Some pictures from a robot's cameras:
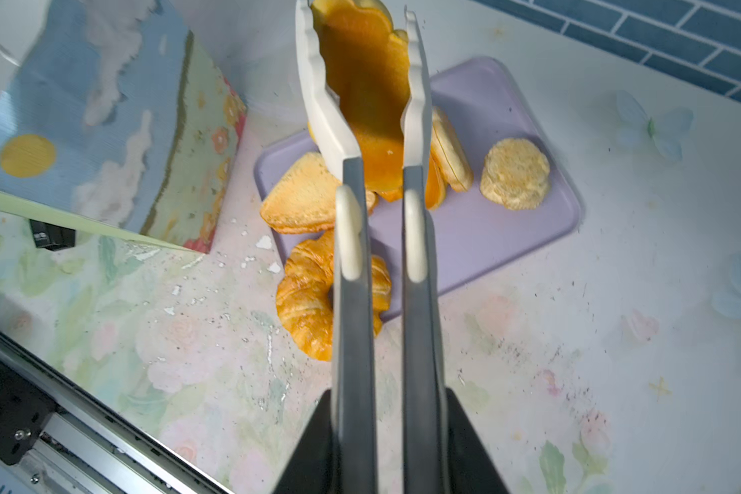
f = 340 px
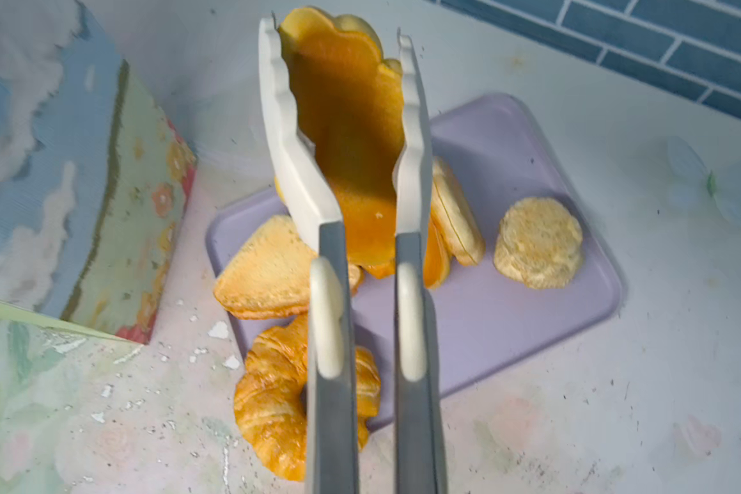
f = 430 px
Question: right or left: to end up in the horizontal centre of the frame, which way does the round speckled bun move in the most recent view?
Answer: Left

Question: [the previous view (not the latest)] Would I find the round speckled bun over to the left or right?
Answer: Right

